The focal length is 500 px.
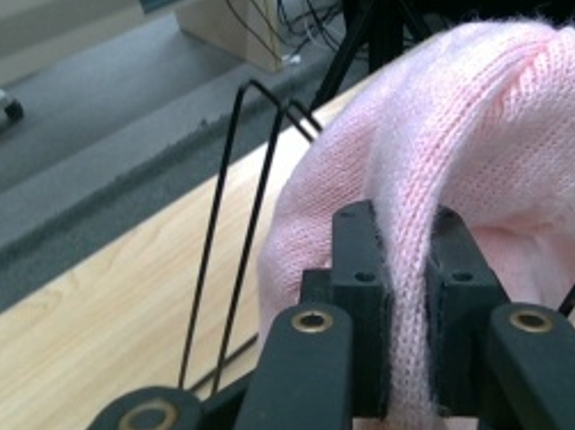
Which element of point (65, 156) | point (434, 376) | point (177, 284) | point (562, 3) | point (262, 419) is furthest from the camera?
point (65, 156)

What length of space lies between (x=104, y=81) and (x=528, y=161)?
1.860 metres

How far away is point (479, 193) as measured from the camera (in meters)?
0.110

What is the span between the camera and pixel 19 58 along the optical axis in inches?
46.76

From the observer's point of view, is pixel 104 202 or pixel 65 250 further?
pixel 104 202

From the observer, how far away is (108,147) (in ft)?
4.924

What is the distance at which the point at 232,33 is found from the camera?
1.722 m

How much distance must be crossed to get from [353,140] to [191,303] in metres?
0.259

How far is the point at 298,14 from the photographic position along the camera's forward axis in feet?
6.422

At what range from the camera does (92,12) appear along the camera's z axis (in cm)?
123.6

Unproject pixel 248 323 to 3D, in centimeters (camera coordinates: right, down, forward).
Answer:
(-2.5, 7.3, 33.7)

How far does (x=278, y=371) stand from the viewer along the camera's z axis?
0.061 metres

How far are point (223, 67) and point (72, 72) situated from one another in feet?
1.809

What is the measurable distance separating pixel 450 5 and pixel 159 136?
95.4 centimetres

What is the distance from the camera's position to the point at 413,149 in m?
0.091

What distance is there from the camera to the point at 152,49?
1.899 metres

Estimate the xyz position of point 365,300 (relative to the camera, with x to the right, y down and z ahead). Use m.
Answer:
(0.012, 0.013, 0.077)

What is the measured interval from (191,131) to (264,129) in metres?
0.219

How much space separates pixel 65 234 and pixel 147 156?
310mm

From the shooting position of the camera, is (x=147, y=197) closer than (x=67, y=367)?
No

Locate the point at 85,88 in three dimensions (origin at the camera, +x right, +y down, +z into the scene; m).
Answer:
(-0.677, -0.432, 1.756)

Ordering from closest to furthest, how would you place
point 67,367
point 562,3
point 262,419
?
point 262,419, point 67,367, point 562,3
